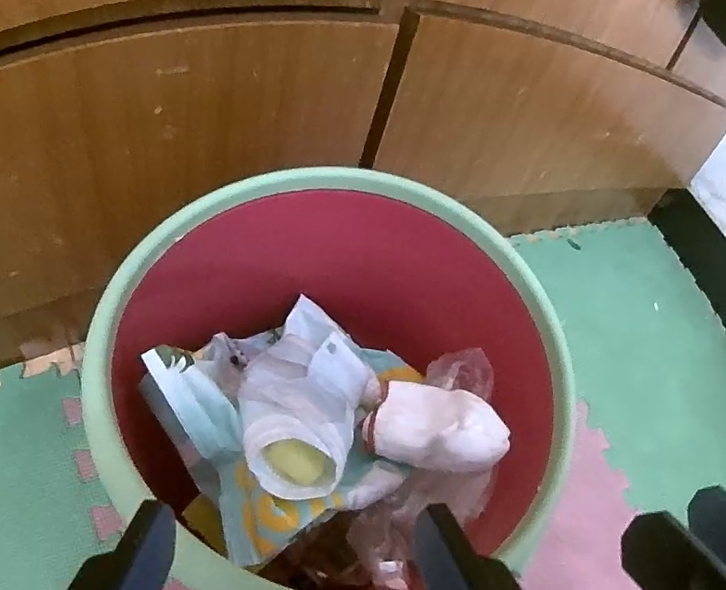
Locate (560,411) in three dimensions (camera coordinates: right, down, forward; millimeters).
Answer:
(104, 56, 235)

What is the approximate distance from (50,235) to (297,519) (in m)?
0.255

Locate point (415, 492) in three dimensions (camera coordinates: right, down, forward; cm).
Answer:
(3.1, 10.6, 25.1)

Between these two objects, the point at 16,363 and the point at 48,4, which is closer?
the point at 48,4

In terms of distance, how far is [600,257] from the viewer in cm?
77.2

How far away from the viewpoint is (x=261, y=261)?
30.8 centimetres

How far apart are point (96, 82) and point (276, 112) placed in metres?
0.122

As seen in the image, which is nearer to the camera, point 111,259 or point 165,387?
point 165,387

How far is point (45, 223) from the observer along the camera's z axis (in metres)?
0.274

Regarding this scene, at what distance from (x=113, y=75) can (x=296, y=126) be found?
13.4cm

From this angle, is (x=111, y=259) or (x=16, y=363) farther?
(x=16, y=363)

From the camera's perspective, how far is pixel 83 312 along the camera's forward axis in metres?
0.400

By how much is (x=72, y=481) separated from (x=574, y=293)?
0.690 metres

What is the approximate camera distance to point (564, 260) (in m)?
0.732

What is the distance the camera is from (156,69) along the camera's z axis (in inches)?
9.52

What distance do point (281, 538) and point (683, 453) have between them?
25.78 inches

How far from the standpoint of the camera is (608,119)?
0.511 meters

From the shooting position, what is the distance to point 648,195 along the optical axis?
2.783ft

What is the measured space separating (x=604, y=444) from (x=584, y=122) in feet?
1.250

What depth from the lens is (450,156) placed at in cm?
44.7

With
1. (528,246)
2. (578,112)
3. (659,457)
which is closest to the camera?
(578,112)

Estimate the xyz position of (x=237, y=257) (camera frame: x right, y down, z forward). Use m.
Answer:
(-0.076, -0.024, 0.293)

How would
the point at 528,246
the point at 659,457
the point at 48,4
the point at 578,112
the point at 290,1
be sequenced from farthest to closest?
the point at 528,246, the point at 659,457, the point at 578,112, the point at 290,1, the point at 48,4
